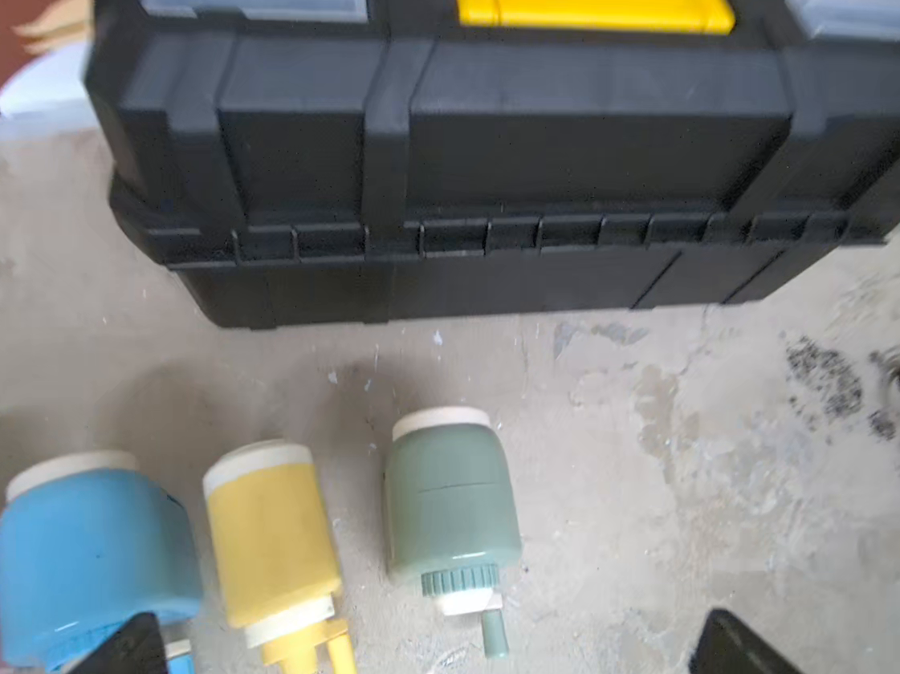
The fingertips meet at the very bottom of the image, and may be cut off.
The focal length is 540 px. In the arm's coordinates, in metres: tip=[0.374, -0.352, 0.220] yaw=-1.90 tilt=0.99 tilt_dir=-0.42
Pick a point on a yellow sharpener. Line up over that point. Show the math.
Yellow sharpener: pixel (270, 533)
Spot straight below the gripper: (382, 656)
Offset right in the picture: about -0.050 m
Offset up in the picture: about 0.039 m
Picture right, in the arm's axes = (cos(yaw), sin(yaw)) = (cos(-1.90), sin(-1.90)) = (-0.323, -0.946)
Picture up, in the arm's axes = (-sin(yaw), cos(yaw)) = (0.946, -0.323)
Move = offset right * picture right + offset up * picture up = -0.050 * (-0.323, -0.946) + 0.039 * (0.946, -0.323) = (0.053, 0.035) m
Target = tip + move = (0.374, -0.352) + (0.053, 0.035) = (0.427, -0.317) m
Distance to move = sqrt(0.053^2 + 0.035^2) = 0.064 m
Already lined up (within 0.02 m)? 0.064 >= 0.02, so no
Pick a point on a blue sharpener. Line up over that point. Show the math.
Blue sharpener: pixel (94, 558)
Spot straight below the gripper: (382, 656)
Offset right in the picture: about -0.113 m
Offset up in the picture: about 0.030 m
Picture right, in the arm's axes = (cos(yaw), sin(yaw)) = (cos(-1.90), sin(-1.90)) = (-0.323, -0.946)
Picture up, in the arm's axes = (-sin(yaw), cos(yaw)) = (0.946, -0.323)
Move = offset right * picture right + offset up * picture up = -0.113 * (-0.323, -0.946) + 0.030 * (0.946, -0.323) = (0.065, 0.097) m
Target = tip + move = (0.374, -0.352) + (0.065, 0.097) = (0.439, -0.255) m
Distance to move = sqrt(0.065^2 + 0.097^2) = 0.117 m
Already lined up (within 0.02 m)? 0.117 >= 0.02, so no
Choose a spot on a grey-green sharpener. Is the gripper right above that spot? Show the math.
Grey-green sharpener: pixel (452, 512)
Spot straight below the gripper: (382, 656)
Offset right in the picture: about 0.022 m
Offset up in the picture: about 0.049 m
Picture right, in the arm's axes = (cos(yaw), sin(yaw)) = (cos(-1.90), sin(-1.90)) = (-0.323, -0.946)
Picture up, in the arm's axes = (-sin(yaw), cos(yaw)) = (0.946, -0.323)
Move = offset right * picture right + offset up * picture up = 0.022 * (-0.323, -0.946) + 0.049 * (0.946, -0.323) = (0.039, -0.037) m
Target = tip + move = (0.374, -0.352) + (0.039, -0.037) = (0.413, -0.389) m
Distance to move = sqrt(0.039^2 + (-0.037)^2) = 0.054 m
Lined up (within 0.02 m)? 0.054 >= 0.02, so no
